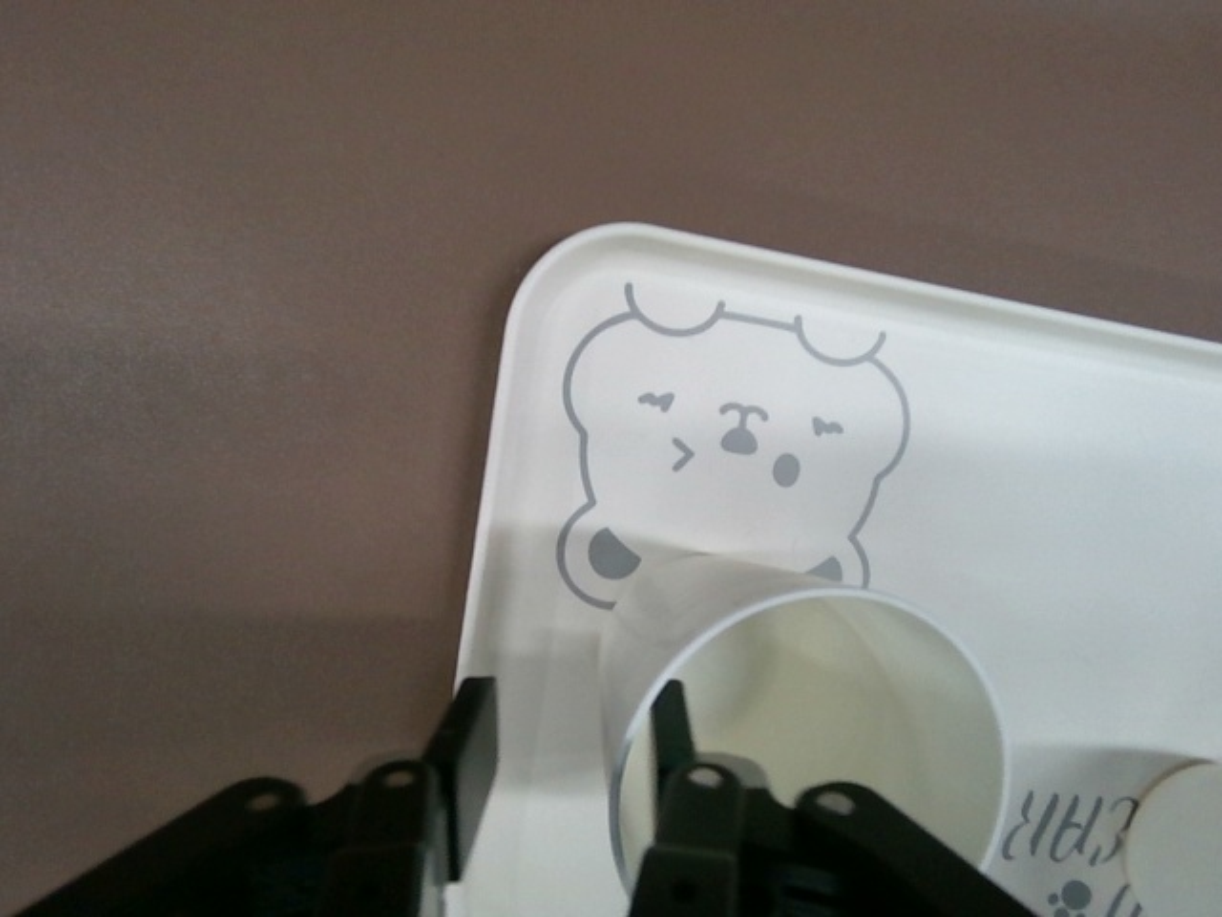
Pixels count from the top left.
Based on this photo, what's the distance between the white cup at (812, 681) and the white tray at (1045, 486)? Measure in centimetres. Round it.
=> 10
